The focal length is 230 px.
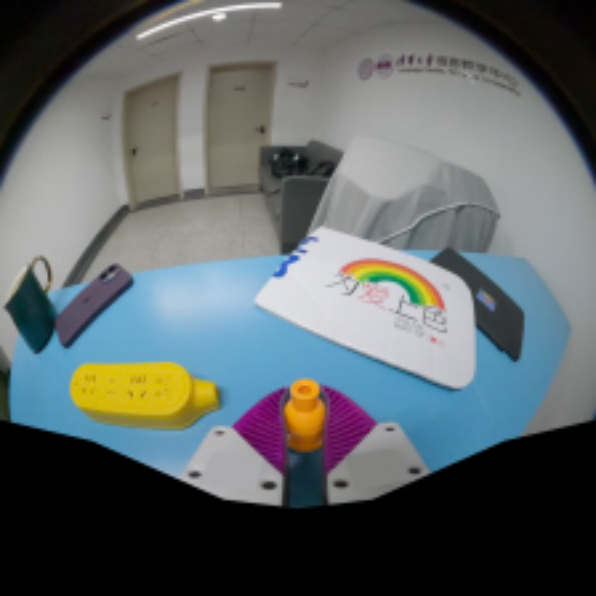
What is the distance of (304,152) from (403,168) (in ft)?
8.64

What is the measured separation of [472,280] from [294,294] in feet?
1.15

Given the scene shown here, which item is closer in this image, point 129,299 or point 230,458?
point 230,458

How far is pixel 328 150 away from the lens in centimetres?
214.5

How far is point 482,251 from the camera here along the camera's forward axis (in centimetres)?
75.9

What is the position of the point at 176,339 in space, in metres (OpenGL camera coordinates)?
(-0.136, -0.047, -0.234)

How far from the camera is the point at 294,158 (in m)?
2.20

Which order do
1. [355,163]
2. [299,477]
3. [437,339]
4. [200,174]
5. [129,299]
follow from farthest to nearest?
1. [200,174]
2. [355,163]
3. [129,299]
4. [437,339]
5. [299,477]

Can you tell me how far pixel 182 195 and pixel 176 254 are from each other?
1.60 meters

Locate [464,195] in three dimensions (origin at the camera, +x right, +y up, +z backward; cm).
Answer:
(56.8, 34.8, -58.3)

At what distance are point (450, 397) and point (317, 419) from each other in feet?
0.61

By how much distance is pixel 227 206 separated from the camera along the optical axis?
8.724ft

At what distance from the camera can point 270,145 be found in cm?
274.9

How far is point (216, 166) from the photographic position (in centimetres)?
281.3

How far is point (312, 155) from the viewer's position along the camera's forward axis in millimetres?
2497

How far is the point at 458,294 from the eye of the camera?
1.000 ft

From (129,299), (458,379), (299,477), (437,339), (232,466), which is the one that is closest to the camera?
(232,466)

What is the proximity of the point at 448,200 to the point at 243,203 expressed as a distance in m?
2.61

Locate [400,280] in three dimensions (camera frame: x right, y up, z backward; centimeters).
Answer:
(15.0, 2.5, -32.0)

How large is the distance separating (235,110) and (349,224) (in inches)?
116.34

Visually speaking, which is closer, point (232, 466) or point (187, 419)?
point (232, 466)

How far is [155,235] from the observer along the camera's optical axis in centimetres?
209.8

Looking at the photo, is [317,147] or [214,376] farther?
[317,147]
